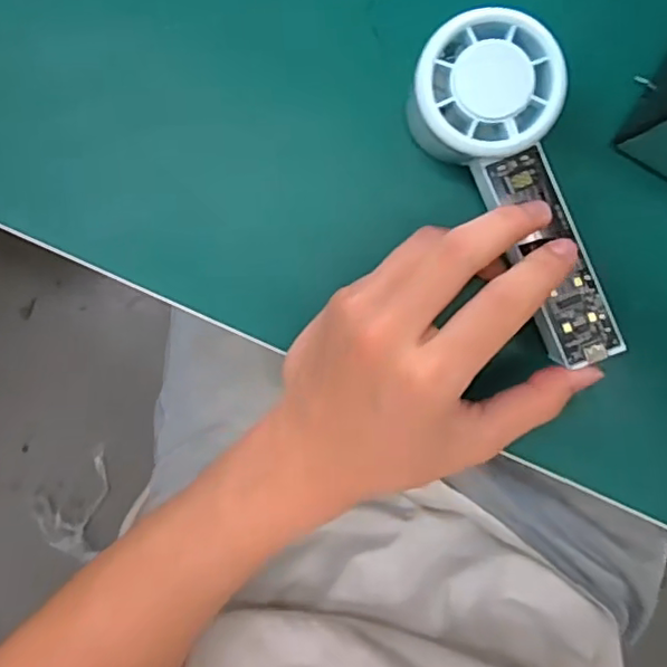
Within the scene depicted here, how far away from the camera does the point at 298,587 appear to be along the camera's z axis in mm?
439

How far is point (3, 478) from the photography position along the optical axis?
3.690 ft

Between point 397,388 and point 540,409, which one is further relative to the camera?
point 540,409

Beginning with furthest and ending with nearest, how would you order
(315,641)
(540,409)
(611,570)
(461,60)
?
(611,570) > (315,641) > (540,409) > (461,60)

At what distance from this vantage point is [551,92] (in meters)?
0.249

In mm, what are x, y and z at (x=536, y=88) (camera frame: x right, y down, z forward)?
(80, -97, 249)

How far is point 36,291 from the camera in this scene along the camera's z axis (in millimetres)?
1019

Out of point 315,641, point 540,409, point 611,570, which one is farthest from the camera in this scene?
point 611,570

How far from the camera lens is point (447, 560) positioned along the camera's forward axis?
1.465 feet

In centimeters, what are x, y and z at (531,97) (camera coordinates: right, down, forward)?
(7.7, -9.3, 24.8)

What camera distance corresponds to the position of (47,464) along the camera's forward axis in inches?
43.04

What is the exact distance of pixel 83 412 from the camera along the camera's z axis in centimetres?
107.9

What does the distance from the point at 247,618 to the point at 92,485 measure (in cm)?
77.9

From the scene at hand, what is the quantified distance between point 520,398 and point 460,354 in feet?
0.173

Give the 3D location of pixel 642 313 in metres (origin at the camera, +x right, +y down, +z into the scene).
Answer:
(0.150, -0.012, 0.325)

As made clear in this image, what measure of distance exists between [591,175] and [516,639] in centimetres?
28.6

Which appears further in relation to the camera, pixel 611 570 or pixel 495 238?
pixel 611 570

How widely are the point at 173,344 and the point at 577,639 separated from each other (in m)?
0.348

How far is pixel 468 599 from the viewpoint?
0.440 m

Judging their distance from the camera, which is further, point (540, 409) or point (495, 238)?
point (540, 409)

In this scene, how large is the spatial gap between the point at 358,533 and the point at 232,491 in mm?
165

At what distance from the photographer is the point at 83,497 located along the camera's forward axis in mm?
1093

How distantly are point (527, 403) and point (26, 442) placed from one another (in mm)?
1020
